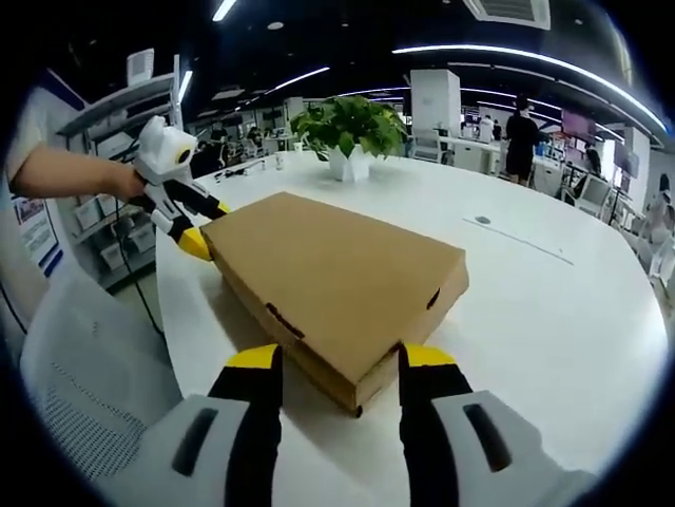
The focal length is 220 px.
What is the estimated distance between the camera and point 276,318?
13.2 cm

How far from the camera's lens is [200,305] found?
0.876ft

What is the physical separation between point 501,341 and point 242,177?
115.3 centimetres

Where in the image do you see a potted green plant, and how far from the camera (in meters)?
[348,132], 0.592 meters

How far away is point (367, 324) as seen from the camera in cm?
12.0

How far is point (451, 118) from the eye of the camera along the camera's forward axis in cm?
415.0

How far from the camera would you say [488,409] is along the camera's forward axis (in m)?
0.044

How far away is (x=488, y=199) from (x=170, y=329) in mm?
803

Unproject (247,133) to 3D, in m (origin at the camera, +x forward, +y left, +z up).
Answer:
(5.507, 2.675, 3.421)

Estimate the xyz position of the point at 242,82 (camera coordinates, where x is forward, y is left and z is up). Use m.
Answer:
(4.142, 2.490, 4.321)

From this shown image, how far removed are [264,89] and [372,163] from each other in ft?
20.498

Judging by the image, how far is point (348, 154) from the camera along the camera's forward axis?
0.578 meters

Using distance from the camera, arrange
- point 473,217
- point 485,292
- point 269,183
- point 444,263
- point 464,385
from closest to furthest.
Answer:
point 464,385 → point 444,263 → point 485,292 → point 473,217 → point 269,183

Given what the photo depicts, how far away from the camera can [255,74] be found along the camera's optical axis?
3.877m

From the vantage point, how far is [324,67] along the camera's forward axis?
405.5cm

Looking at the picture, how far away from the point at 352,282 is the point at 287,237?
0.089 metres

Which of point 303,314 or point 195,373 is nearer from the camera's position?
point 303,314

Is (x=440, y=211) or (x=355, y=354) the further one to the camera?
(x=440, y=211)
